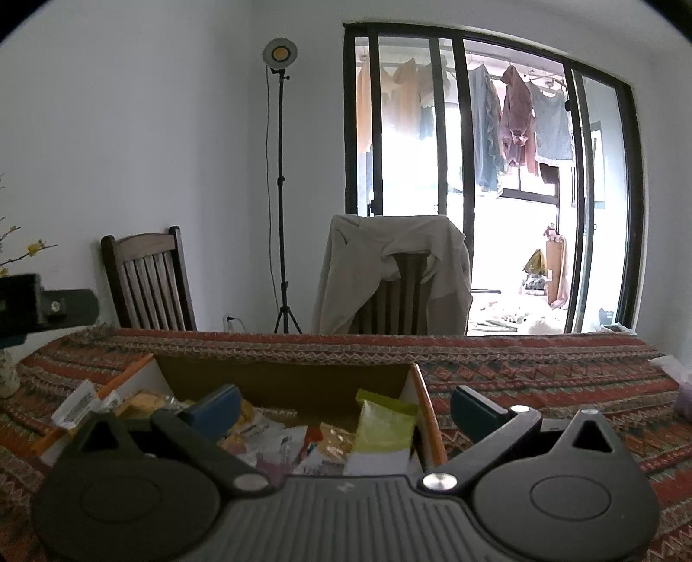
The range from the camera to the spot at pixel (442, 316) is 110 centimeters.
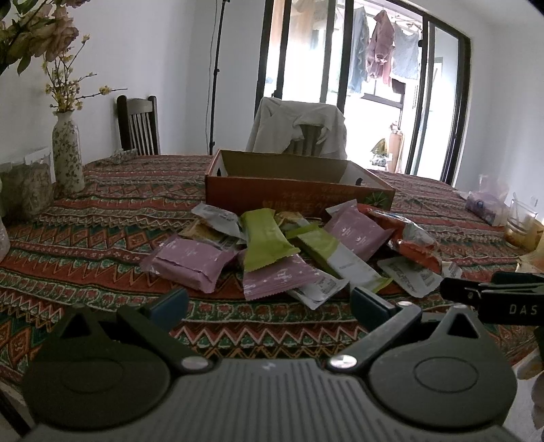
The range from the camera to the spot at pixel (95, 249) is 29 centimeters.
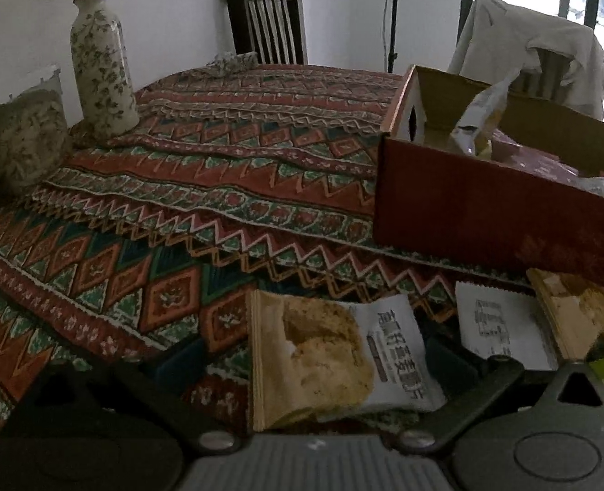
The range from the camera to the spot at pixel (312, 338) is 14 centimeters.
